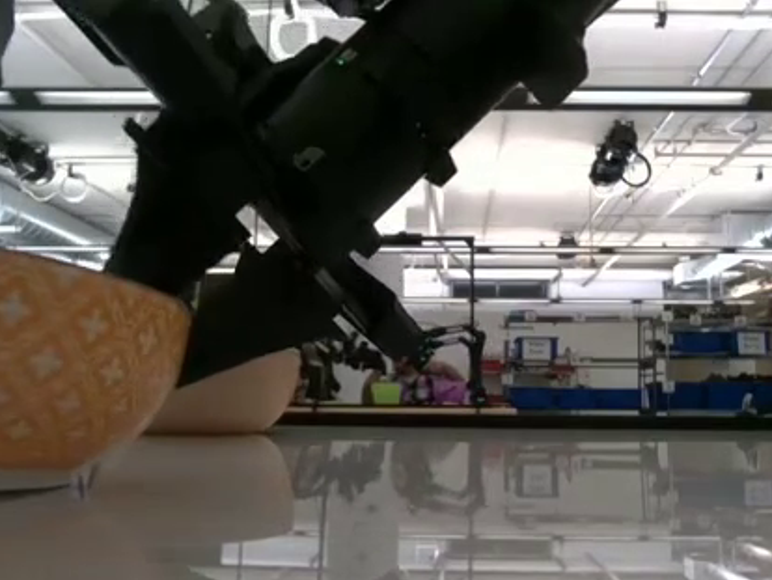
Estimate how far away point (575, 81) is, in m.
0.24
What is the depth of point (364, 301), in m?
0.28
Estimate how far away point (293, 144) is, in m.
0.21
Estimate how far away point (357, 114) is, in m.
0.21
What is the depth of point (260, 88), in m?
0.22
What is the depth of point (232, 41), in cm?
16.5
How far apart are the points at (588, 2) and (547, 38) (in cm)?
3.6
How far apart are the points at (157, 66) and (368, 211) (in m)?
0.09
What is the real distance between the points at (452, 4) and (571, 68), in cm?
5.3
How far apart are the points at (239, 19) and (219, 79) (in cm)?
10.2
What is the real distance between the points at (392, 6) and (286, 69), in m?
0.05
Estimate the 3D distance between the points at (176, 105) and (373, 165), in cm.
7.4
